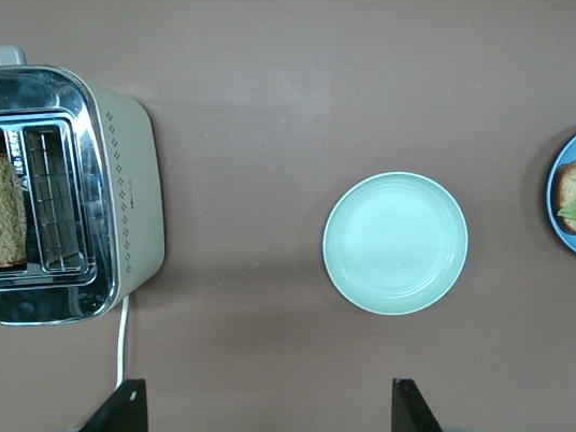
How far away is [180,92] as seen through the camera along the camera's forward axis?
1.858 ft

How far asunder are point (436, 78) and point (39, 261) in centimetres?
52.2

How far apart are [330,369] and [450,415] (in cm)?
19.9

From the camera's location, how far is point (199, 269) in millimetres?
592

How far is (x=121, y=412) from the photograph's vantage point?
0.422 ft

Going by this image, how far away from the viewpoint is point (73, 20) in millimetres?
557

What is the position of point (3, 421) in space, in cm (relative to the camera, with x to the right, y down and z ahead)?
(-42.5, 30.8, 61.7)

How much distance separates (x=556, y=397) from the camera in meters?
0.607

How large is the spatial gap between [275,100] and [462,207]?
0.299 metres

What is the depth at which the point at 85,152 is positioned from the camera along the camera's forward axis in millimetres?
394

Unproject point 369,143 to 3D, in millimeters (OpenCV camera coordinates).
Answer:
(111, -99, 571)

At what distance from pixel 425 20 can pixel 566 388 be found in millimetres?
573

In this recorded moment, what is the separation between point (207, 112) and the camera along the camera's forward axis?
56.9cm

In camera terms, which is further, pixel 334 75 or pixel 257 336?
pixel 257 336

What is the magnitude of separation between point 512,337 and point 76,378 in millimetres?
645

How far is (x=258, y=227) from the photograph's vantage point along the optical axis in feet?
1.919

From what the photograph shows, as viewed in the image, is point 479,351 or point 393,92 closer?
point 393,92

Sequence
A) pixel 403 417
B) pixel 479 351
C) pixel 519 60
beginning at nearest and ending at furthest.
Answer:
pixel 403 417 → pixel 519 60 → pixel 479 351

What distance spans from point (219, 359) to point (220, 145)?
0.308m

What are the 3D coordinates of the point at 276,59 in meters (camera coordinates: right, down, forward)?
(-0.015, -0.208, 0.560)

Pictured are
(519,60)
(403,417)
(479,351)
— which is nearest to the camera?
(403,417)

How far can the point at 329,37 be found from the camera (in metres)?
0.556

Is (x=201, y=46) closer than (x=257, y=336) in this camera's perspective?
Yes
